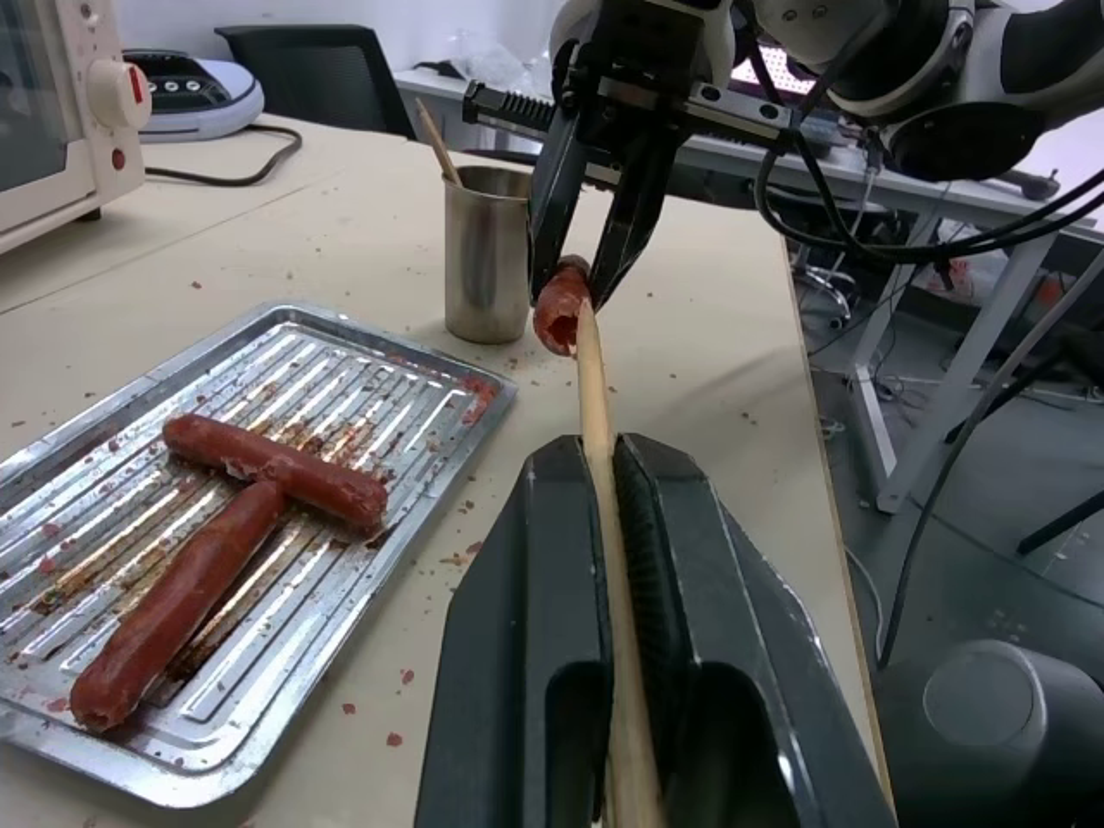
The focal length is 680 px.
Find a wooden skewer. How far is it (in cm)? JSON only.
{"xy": [633, 785], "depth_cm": 6.4}
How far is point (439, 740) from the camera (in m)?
0.057
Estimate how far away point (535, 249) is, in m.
0.214
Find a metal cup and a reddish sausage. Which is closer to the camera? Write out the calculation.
Metal cup: at (485, 211), depth ~ 35.4 cm
Reddish sausage: at (204, 568), depth ~ 20.8 cm
Depths: 20.8 < 35.4
Closer: reddish sausage
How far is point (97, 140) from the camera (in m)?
0.436
